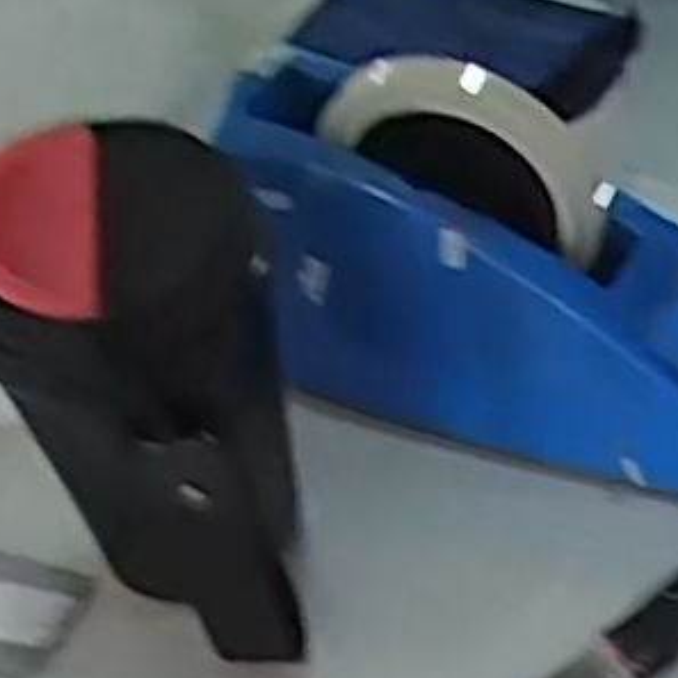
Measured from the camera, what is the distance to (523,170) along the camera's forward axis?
455 mm

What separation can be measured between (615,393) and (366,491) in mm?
95

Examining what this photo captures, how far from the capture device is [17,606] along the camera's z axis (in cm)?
48.5

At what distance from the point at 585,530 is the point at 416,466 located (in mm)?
67

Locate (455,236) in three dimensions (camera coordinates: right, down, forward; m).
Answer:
(0.037, -0.033, 0.465)

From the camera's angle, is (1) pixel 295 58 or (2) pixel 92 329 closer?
(2) pixel 92 329

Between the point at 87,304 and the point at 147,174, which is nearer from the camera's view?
the point at 87,304

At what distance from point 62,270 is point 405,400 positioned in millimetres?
161

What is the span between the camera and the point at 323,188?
18.72 inches

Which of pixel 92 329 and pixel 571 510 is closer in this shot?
pixel 92 329

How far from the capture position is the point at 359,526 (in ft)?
1.615

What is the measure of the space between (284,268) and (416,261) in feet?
0.159

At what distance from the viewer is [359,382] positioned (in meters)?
0.514

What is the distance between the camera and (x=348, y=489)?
1.663 ft

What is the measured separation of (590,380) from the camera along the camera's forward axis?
473 millimetres

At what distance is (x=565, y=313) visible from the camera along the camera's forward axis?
46.4 cm

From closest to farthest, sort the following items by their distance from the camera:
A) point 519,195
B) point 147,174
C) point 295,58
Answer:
point 147,174 → point 519,195 → point 295,58

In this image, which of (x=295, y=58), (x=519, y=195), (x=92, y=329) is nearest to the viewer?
(x=92, y=329)

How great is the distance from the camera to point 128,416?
1.298 ft

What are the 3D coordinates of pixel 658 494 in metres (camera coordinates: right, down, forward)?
(0.107, 0.052, 0.480)

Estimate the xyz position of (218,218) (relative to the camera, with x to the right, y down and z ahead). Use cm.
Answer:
(-3.5, -3.5, 42.8)

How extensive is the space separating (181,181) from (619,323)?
14.4 centimetres

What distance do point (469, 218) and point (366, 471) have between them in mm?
102
